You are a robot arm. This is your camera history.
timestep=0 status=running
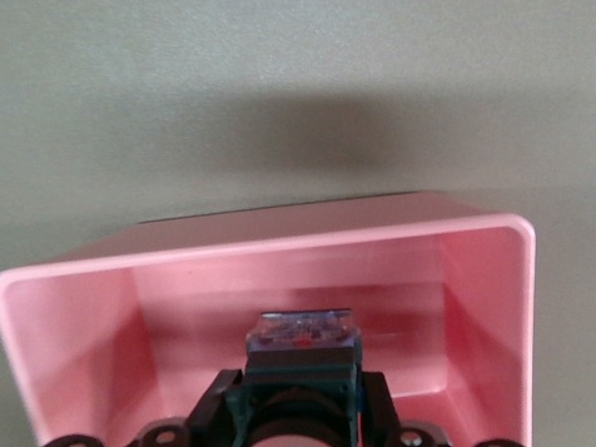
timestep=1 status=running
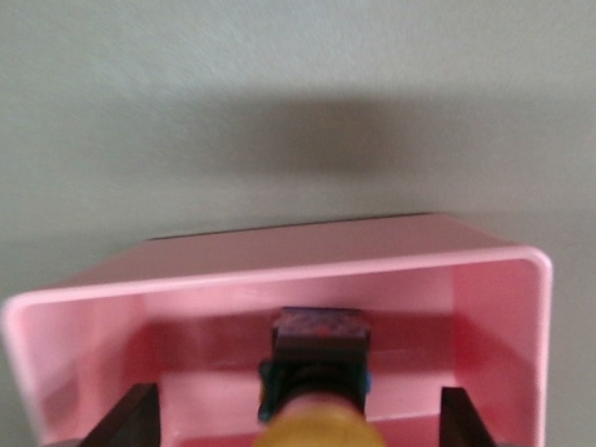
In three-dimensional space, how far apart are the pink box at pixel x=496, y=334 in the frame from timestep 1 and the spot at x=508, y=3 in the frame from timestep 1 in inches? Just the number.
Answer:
4.8
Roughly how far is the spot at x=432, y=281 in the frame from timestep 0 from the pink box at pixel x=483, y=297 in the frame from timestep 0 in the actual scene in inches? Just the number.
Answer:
1.6
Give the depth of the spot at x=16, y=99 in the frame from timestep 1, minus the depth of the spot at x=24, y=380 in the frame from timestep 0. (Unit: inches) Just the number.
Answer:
2.1
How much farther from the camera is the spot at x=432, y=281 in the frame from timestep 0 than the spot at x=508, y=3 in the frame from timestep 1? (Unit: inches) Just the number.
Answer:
1.2
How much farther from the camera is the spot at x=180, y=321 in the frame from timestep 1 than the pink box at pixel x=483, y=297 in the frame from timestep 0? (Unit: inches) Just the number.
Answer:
1.7
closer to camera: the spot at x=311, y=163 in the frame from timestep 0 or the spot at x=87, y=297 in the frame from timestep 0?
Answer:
spot at x=87, y=297 in the frame from timestep 0
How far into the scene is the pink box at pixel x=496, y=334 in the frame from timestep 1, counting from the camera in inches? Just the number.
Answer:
6.5
